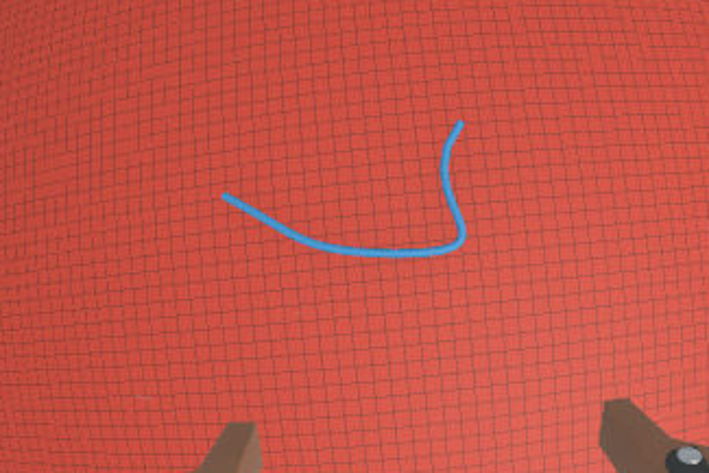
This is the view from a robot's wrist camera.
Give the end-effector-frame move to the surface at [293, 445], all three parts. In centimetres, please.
left: 6.0 cm, then down: 11.1 cm, then forward: 16.8 cm
